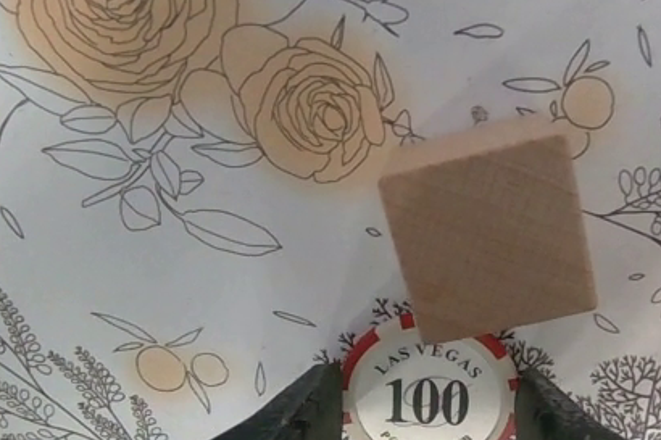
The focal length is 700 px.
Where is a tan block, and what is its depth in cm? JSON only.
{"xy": [474, 186], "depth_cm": 10.7}
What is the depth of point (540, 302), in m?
0.11
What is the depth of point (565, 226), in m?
0.11
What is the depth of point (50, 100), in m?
0.14
